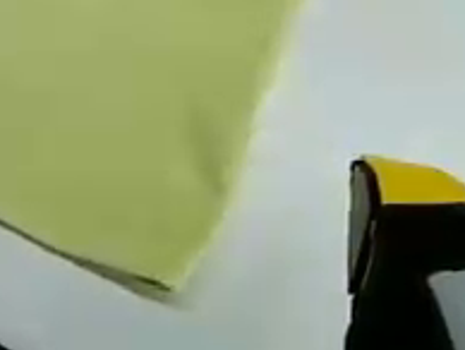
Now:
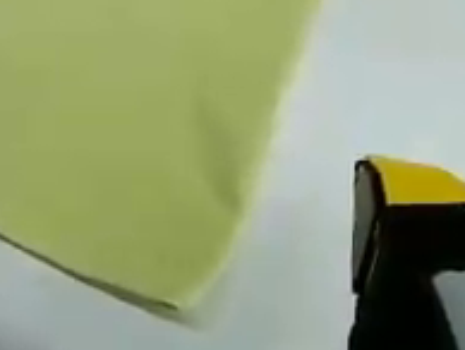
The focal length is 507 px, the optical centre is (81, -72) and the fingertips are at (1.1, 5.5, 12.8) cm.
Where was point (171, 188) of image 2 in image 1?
[161, 182]
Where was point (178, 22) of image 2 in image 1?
[166, 29]
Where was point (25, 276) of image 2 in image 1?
[22, 259]
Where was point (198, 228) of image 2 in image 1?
[186, 215]
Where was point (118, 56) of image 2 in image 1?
[111, 60]
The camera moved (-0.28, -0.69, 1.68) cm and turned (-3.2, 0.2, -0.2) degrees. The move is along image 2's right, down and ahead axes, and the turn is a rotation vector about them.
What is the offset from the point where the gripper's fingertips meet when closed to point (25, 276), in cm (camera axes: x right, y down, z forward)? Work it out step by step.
Same point in image 1: (22, 259)
Lens distortion: too large to triangulate
Estimated depth ≈ 13.4 cm
Right of the camera ≈ -1.8 cm
Down from the camera ≈ 11.2 cm
Offset = (right, down, depth) − fingertips = (-1.8, 11.2, 13.4) − (1.1, 5.5, 12.8) = (-2.9, 5.7, 0.6) cm
Between the fingers? no
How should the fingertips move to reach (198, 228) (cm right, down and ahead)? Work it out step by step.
Same point in image 1: (186, 215)
Lens distortion: too large to triangulate
Estimated depth ≈ 13.5 cm
Right of the camera ≈ 3.6 cm
Down from the camera ≈ 9.3 cm
Offset = (right, down, depth) − fingertips = (3.6, 9.3, 13.5) − (1.1, 5.5, 12.8) = (2.5, 3.8, 0.7) cm
Between the fingers? no
